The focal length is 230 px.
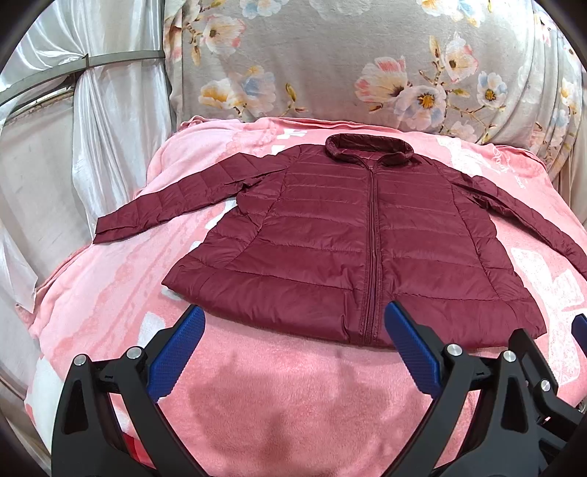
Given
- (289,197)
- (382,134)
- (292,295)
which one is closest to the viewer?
(292,295)

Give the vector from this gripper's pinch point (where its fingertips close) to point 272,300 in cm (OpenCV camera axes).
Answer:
(-2.1, 2.9, 9.4)

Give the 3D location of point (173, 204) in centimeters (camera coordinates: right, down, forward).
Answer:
(-26.9, -7.5, 45.5)

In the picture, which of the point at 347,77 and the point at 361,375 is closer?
the point at 361,375

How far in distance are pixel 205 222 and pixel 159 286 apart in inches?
6.12

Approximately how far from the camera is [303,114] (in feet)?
2.383

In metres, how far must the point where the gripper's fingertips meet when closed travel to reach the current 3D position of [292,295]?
0.100

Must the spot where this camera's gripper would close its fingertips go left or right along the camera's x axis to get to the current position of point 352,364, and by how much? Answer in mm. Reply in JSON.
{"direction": "right", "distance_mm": 59}

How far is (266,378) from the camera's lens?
0.189 m

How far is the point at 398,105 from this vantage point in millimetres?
609

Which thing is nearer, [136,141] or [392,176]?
[392,176]

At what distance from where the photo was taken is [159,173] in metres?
0.602

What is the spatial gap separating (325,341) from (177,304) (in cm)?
19.2

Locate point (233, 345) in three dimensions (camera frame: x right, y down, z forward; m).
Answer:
(-0.064, 0.115, 0.218)

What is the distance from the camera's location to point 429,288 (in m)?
0.213

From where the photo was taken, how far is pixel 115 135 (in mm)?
426

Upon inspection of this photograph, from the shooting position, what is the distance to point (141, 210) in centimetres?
44.7

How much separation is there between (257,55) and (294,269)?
0.710 m

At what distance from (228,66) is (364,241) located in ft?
2.418

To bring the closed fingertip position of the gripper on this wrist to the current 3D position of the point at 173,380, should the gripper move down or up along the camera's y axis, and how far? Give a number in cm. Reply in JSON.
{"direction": "down", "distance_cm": 2.4}

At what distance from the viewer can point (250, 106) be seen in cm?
72.0

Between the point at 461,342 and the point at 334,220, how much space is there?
0.809 ft

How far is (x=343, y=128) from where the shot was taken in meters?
0.723

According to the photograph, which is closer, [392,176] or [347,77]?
[392,176]

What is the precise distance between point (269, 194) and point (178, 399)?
0.368 metres

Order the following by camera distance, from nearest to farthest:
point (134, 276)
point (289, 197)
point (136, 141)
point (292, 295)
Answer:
1. point (292, 295)
2. point (134, 276)
3. point (289, 197)
4. point (136, 141)

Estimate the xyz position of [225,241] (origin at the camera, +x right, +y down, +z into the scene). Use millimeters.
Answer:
(-99, 6, 321)
